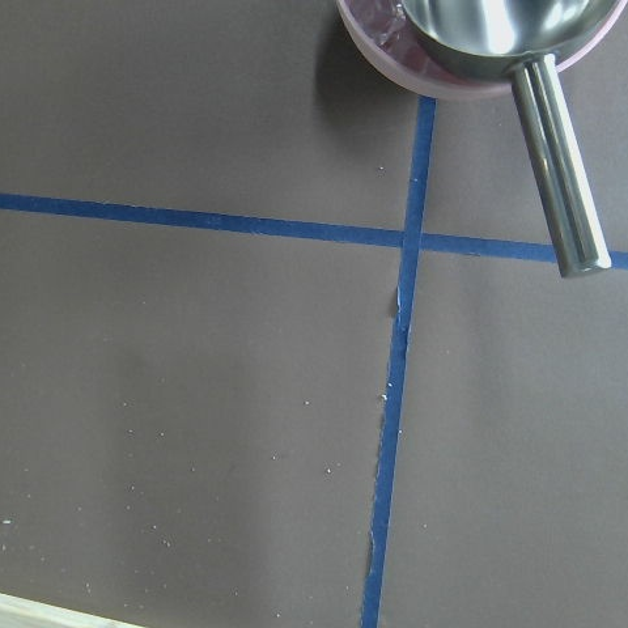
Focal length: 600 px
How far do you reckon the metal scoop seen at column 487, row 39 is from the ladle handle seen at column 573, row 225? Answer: About 4 in.
